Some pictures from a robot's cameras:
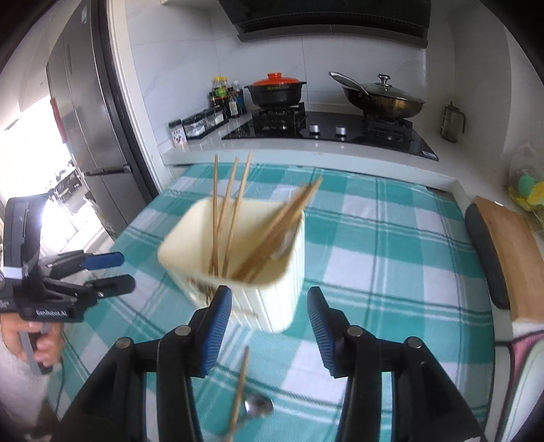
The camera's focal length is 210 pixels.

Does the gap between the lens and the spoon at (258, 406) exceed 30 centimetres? nope
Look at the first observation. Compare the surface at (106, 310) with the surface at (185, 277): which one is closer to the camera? surface at (185, 277)
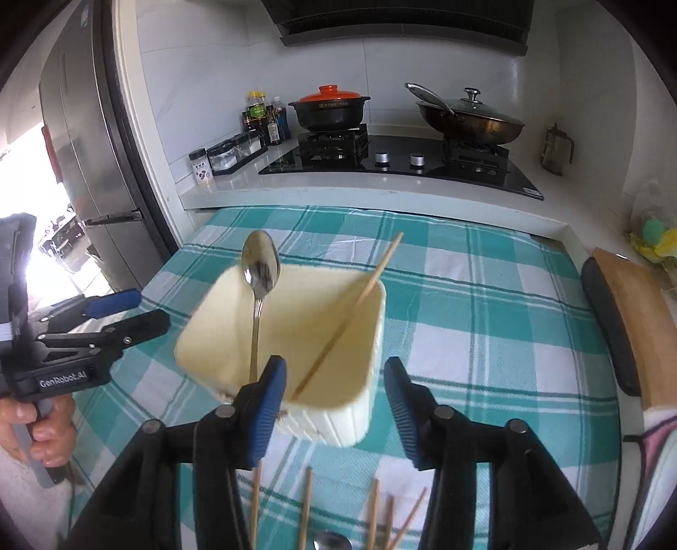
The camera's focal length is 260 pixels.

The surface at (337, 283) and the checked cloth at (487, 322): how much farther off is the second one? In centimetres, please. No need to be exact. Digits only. 8
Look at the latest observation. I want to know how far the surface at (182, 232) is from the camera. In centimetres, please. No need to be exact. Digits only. 70
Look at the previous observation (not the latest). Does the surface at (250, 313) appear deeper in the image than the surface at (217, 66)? nope
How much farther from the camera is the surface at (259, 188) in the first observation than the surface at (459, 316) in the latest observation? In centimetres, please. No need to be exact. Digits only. 20
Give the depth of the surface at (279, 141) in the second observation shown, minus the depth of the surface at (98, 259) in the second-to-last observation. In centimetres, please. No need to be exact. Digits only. 72
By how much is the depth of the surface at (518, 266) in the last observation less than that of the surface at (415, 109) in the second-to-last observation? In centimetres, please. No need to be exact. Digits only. 9
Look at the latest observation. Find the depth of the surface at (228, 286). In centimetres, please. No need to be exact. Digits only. 25
